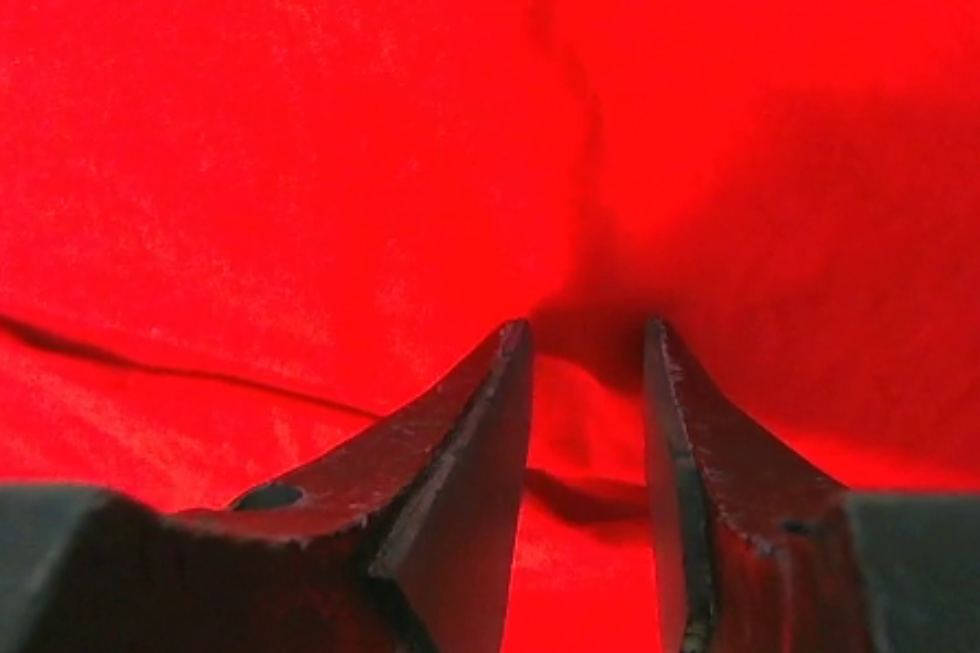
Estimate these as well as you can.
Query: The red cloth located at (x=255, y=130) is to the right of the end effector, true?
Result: No
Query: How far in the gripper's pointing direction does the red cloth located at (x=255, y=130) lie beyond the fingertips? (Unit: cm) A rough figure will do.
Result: Around 3 centimeters
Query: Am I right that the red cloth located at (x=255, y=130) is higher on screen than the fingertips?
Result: Yes
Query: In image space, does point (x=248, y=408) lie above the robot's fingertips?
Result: No
